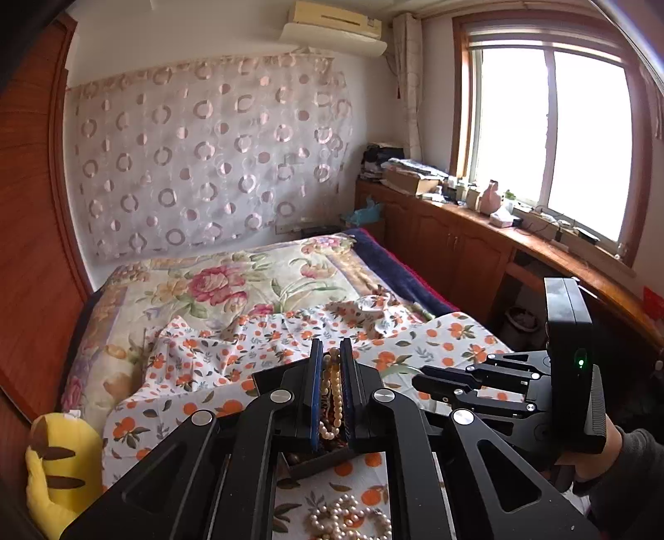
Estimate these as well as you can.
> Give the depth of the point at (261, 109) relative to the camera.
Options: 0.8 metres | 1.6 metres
1.6 metres
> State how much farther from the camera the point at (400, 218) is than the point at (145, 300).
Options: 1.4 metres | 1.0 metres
1.0 metres
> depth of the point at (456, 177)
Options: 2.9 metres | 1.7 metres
1.7 metres
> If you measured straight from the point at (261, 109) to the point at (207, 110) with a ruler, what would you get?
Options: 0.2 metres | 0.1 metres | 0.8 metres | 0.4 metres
0.4 metres
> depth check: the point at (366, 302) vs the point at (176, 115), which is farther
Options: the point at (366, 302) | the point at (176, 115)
the point at (176, 115)
